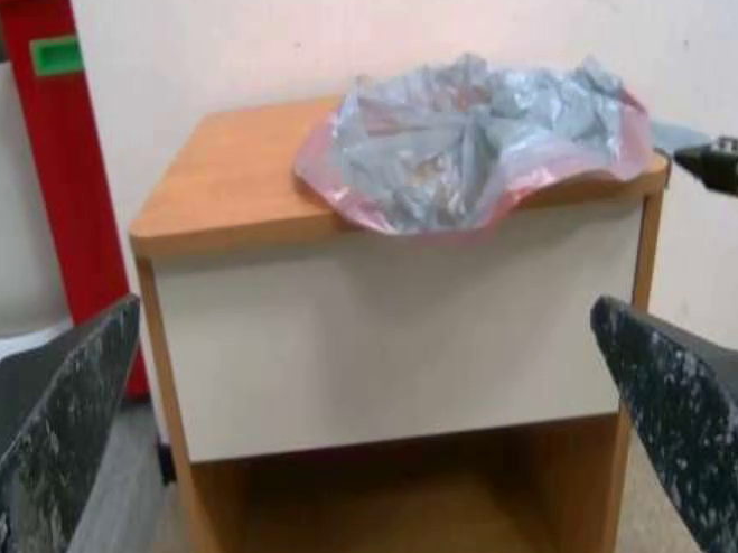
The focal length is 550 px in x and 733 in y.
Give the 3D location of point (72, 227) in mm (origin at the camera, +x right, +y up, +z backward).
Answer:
(-494, 61, -864)

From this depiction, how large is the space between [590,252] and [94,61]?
23.55 inches

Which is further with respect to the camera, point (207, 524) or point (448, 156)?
point (207, 524)

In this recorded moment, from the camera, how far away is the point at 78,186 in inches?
33.27

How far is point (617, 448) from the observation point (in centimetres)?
48.4

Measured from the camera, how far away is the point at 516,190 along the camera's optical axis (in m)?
0.349

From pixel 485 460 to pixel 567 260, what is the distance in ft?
1.266

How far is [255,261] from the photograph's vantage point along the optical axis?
1.303 ft

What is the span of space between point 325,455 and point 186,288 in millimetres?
416

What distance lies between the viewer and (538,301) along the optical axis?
1.400ft

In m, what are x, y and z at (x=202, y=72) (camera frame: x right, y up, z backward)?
(-0.211, 0.194, -0.678)

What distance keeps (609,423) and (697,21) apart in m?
0.440

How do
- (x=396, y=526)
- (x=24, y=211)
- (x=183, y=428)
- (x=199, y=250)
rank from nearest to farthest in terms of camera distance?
(x=199, y=250) → (x=183, y=428) → (x=396, y=526) → (x=24, y=211)

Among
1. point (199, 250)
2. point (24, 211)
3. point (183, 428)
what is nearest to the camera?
point (199, 250)

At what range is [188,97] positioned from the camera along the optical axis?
68.6 centimetres

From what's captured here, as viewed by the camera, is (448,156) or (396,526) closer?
(448,156)

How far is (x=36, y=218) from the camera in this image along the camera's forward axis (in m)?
0.974

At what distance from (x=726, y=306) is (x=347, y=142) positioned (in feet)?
2.250

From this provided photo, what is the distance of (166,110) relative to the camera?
68.9 cm

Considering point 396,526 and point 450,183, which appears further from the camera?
point 396,526

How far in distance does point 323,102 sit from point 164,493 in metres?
0.519

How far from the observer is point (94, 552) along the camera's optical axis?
0.741 m

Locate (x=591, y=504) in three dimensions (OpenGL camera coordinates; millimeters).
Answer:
(213, -165, -540)
